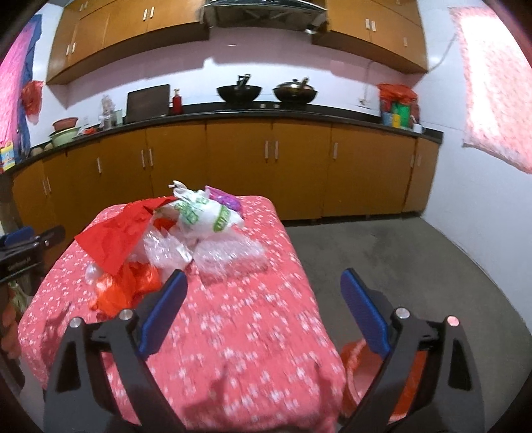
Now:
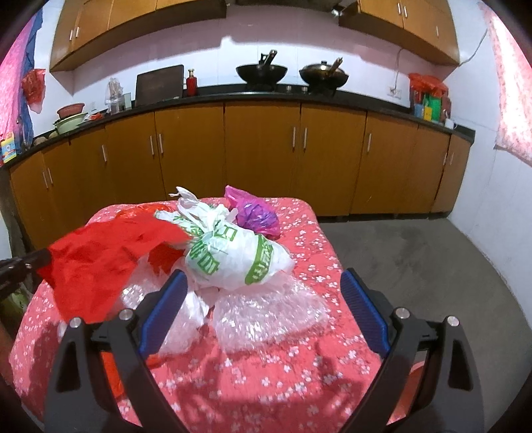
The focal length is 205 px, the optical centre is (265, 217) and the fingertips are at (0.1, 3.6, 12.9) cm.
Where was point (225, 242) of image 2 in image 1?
[202, 205]
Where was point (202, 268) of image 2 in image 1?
[189, 220]
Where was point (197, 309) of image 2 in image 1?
[184, 253]
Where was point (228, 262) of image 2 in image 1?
[203, 216]
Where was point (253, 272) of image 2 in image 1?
[218, 223]
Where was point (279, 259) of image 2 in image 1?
[233, 218]
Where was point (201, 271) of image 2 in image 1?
[188, 222]
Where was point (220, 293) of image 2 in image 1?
[199, 240]
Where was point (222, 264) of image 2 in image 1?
[200, 217]
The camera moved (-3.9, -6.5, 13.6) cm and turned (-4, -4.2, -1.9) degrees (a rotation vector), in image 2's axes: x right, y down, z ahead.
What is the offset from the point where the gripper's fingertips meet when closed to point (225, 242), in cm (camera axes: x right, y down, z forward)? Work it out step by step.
In image 1: (202, 205)
Lens distortion: small
Without the rotation = (202, 205) rotated by (4, 4.2, 1.9) degrees = (218, 189)
Shift in y = 189 − 242 = -53 px
Pixels from centre = 189 − 217 = -28 px
Depth = (focal length × move down − pixels from centre × move ahead) ÷ shift = (205 × (-6.5) − (-28) × 13.6) ÷ (-53) = (-1332.5 − (-380.8)) ÷ (-53) = -951.7 ÷ (-53) = 18.0 cm
Right of the camera = (x − centre x) × depth ÷ focal length = (225 − 265) × 18.0 ÷ 205 = -3.5 cm
Down from the camera = (y − centre y) × depth ÷ focal length = (242 − 217) × 18.0 ÷ 205 = 2.2 cm
Offset = (right, down, depth) − fingertips = (-3.5, 2.2, 18.0) − (0.1, 3.6, 12.9) = (-3.6, -1.4, 5.1) cm
Between the fingers? no
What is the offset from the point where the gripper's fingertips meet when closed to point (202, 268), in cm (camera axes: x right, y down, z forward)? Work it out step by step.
In image 1: (189, 220)
Lens distortion: small
Without the rotation = (189, 220) rotated by (4, 4.2, 1.9) degrees = (206, 204)
Shift in y = 204 − 268 = -64 px
Pixels from centre = 204 − 217 = -13 px
Depth = (focal length × move down − pixels from centre × move ahead) ÷ shift = (205 × (-6.5) − (-13) × 13.6) ÷ (-64) = (-1332.5 − (-176.8)) ÷ (-64) = -1155.7 ÷ (-64) = 18.1 cm
Right of the camera ≈ -5.8 cm
Down from the camera ≈ 4.7 cm
Offset = (right, down, depth) − fingertips = (-5.8, 4.7, 18.1) − (0.1, 3.6, 12.9) = (-5.9, 1.1, 5.2) cm
Between the fingers? no
